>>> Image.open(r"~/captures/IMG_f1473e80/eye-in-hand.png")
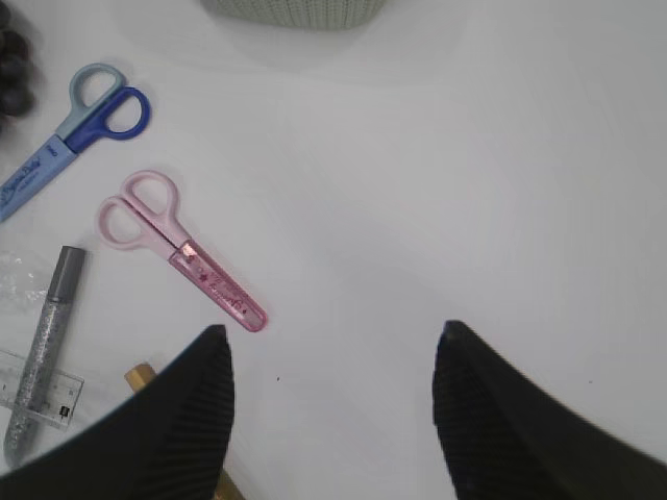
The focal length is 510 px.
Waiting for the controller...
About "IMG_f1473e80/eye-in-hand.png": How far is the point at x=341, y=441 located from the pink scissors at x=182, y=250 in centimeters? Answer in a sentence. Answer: The actual distance between the point at x=341, y=441 and the pink scissors at x=182, y=250 is close to 14.6 cm.
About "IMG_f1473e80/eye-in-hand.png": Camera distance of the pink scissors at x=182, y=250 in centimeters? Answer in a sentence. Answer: Along the camera's viewing axis, the pink scissors at x=182, y=250 are 30.7 cm out.
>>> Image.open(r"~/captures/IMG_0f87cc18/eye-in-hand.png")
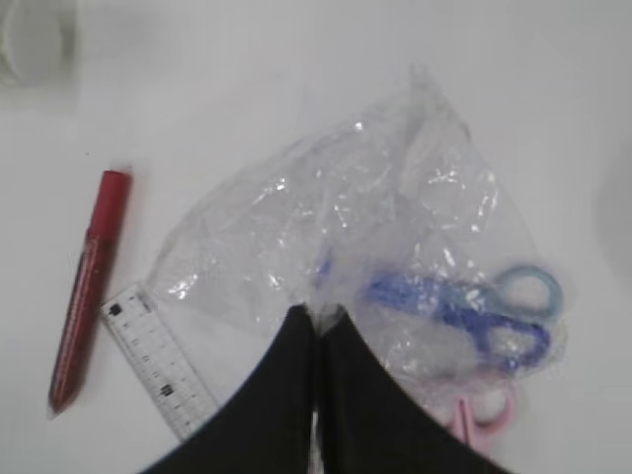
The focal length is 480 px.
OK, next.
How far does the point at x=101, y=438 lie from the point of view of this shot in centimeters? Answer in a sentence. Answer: The camera is separated from the point at x=101, y=438 by 26.7 cm.
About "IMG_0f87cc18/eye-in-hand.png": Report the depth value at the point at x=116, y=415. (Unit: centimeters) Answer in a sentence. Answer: The point at x=116, y=415 appears at a camera distance of 26.4 cm.
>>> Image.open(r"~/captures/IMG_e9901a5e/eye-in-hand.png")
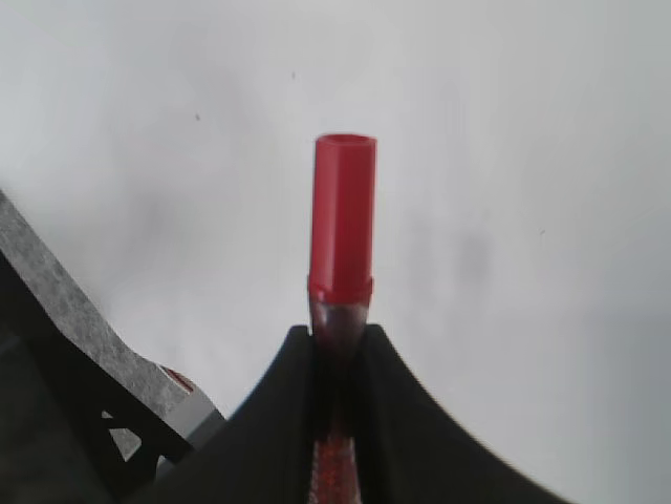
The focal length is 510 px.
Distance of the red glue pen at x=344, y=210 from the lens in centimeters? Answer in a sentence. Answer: In camera coordinates, the red glue pen at x=344, y=210 has a depth of 9.4 cm.
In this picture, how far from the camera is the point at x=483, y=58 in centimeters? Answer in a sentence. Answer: Judging by eye, the point at x=483, y=58 is 21.0 cm from the camera.
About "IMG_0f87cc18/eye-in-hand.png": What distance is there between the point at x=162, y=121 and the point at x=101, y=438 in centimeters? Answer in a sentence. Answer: Going straight from the point at x=162, y=121 to the point at x=101, y=438 covers 17.5 cm.
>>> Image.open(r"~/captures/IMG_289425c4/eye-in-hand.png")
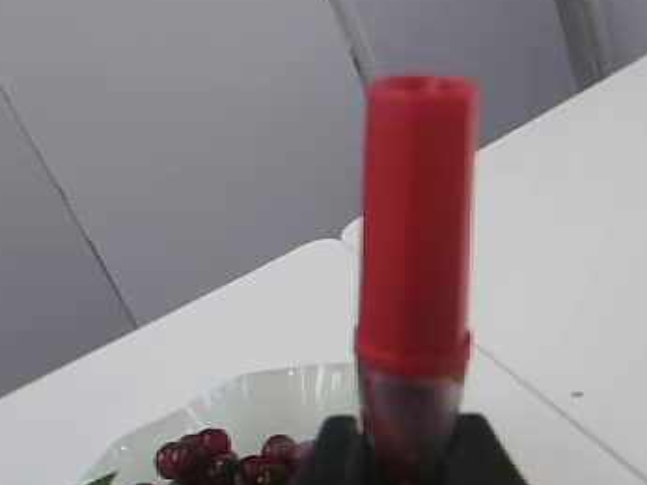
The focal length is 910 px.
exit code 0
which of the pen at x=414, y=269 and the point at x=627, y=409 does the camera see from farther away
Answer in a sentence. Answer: Comparing how far the pen at x=414, y=269 and the point at x=627, y=409 are from the camera, the farther is the point at x=627, y=409.
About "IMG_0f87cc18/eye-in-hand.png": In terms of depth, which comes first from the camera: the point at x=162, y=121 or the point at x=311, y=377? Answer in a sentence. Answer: In the comparison between the point at x=162, y=121 and the point at x=311, y=377, the closer to the camera is the point at x=311, y=377.
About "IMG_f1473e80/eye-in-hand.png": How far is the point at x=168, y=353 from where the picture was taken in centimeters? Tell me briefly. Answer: The scene depth at the point at x=168, y=353 is 30.7 cm.
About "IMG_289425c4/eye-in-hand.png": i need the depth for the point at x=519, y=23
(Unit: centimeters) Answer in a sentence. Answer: Looking through the camera, the point at x=519, y=23 is about 134.7 cm away.
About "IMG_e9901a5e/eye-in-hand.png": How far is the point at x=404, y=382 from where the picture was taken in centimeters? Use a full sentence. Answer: The distance from the camera to the point at x=404, y=382 comes out to 9.1 cm.
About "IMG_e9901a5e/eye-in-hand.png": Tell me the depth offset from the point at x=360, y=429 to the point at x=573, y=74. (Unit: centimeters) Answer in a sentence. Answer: Taking the point at x=360, y=429 as the reference, the point at x=573, y=74 is farther away by 9.4 cm.
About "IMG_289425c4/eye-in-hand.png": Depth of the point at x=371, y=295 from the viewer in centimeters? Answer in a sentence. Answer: Relative to the camera, the point at x=371, y=295 sits at a depth of 10.1 cm.
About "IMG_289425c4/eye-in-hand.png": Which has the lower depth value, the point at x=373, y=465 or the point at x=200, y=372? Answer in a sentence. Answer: Of the point at x=200, y=372 and the point at x=373, y=465, the one nearer the lens is the point at x=373, y=465.
